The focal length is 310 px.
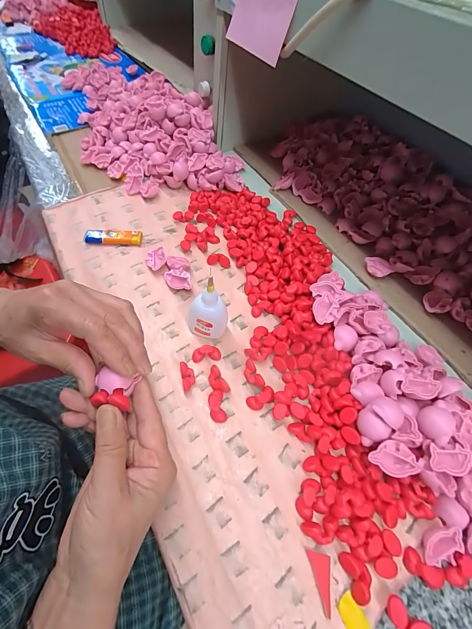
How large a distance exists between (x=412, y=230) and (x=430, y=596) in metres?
0.403

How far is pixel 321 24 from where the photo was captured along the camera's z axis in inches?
10.56

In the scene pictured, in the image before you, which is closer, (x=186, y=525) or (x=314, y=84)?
(x=186, y=525)

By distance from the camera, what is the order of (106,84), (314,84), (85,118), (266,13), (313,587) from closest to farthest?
1. (313,587)
2. (266,13)
3. (314,84)
4. (85,118)
5. (106,84)

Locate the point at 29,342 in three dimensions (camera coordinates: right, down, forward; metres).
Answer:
(-0.166, 0.021, 0.241)

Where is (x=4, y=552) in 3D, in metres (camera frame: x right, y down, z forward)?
(-0.162, 0.163, 0.223)

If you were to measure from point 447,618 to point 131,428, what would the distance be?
286 mm

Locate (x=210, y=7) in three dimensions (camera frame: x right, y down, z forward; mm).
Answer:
(-43, -503, 459)

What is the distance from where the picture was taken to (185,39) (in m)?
0.784

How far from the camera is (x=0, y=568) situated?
0.217 m

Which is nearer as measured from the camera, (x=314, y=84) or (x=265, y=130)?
(x=314, y=84)

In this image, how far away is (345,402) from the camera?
1.060ft

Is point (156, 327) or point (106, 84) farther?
point (106, 84)

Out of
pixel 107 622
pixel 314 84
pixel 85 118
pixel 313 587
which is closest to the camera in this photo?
pixel 107 622

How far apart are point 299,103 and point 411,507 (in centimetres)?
57.1

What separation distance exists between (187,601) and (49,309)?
0.247m

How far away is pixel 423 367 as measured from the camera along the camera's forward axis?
0.342 meters

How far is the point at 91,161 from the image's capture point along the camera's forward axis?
508 mm

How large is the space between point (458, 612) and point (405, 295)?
0.296 meters

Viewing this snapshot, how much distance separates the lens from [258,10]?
33.4 centimetres

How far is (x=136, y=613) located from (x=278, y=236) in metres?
0.452

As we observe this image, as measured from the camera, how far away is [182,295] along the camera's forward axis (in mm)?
396

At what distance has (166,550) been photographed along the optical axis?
274mm
